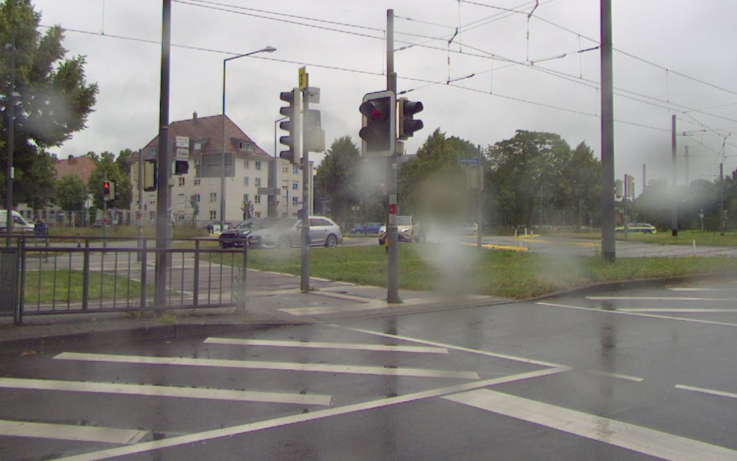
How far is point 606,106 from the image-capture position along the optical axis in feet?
57.4

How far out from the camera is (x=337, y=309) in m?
8.73

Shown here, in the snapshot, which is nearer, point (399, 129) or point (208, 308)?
point (208, 308)

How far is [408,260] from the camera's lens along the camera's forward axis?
18.2 metres

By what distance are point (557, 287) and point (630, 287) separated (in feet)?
7.18

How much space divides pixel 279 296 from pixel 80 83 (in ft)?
71.5

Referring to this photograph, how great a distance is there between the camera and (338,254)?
20395 millimetres

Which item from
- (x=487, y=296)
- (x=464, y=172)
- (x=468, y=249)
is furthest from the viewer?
(x=464, y=172)

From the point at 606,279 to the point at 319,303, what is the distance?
569 centimetres

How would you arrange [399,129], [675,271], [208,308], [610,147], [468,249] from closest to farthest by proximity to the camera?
[208,308] → [399,129] → [675,271] → [610,147] → [468,249]

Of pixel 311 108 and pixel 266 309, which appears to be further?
pixel 311 108

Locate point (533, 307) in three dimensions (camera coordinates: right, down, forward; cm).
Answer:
(237, 107, 992)

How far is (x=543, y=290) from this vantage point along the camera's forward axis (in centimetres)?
1132

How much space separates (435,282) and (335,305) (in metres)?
3.37

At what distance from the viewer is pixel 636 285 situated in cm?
1249

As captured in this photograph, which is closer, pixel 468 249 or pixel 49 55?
pixel 468 249

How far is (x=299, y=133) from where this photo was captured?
39.4 ft

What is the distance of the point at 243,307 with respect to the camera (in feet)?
27.6

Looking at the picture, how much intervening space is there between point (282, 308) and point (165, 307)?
66.7 inches

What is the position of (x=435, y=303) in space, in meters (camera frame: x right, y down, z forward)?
(0.96, 1.03, 9.80)

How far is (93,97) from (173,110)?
40.9 ft

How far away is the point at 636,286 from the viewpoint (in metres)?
12.4

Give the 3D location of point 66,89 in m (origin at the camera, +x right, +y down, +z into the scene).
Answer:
(-13.75, -6.19, 27.62)
